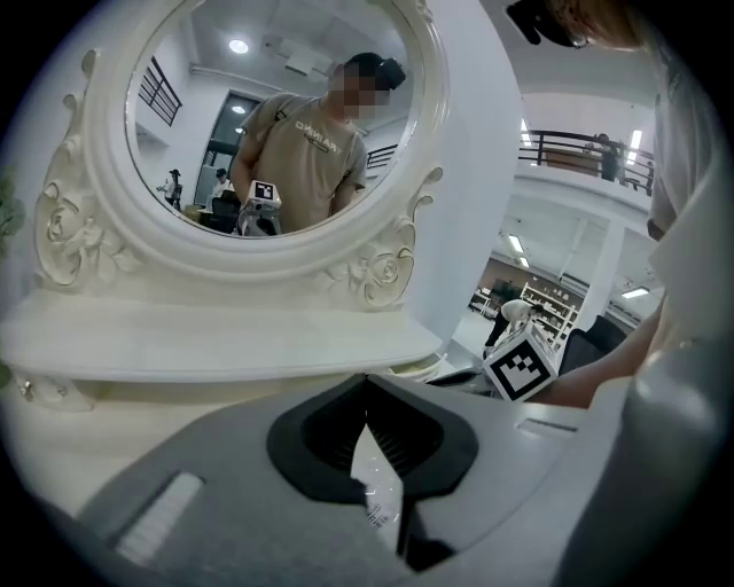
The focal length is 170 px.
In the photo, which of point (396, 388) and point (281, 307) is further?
point (281, 307)

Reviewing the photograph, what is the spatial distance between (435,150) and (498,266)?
5287mm

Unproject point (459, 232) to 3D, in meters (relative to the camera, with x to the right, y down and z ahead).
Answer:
(0.266, -0.168, 0.447)

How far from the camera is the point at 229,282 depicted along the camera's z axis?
0.624ft

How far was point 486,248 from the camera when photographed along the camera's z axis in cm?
63.4

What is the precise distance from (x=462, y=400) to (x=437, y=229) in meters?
0.397

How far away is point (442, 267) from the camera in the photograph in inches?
18.53

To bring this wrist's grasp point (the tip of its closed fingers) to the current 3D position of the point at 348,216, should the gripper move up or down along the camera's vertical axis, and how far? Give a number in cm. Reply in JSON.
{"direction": "up", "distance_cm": 16.4}

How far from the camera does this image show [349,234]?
9.69 inches

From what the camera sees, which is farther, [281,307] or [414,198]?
[414,198]

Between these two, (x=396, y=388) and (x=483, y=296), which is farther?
(x=483, y=296)

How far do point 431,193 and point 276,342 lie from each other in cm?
38.0

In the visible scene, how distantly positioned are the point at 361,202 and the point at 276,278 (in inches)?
6.68

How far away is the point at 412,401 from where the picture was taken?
7.0 centimetres

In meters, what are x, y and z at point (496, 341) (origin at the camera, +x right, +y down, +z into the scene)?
(2.361, 0.923, 2.658)

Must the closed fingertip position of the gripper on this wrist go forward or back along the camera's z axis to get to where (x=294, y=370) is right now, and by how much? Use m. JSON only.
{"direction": "forward", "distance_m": 0.055}

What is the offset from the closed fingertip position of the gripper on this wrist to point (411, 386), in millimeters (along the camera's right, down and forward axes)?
(16, 0, -24)

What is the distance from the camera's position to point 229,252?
0.561 ft

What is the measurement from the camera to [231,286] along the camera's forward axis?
0.195m

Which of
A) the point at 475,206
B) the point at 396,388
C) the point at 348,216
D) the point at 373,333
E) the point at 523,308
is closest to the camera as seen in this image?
the point at 396,388

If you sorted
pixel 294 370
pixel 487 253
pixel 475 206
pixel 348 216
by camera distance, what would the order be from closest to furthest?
pixel 294 370 < pixel 348 216 < pixel 475 206 < pixel 487 253

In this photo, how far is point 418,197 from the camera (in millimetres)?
295

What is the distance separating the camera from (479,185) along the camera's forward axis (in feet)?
1.372

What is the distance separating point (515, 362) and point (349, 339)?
0.706ft

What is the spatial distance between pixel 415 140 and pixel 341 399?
38.3 cm

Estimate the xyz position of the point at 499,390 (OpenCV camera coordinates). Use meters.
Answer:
(0.150, 0.113, 0.151)

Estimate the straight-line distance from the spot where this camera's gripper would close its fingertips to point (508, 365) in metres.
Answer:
0.157
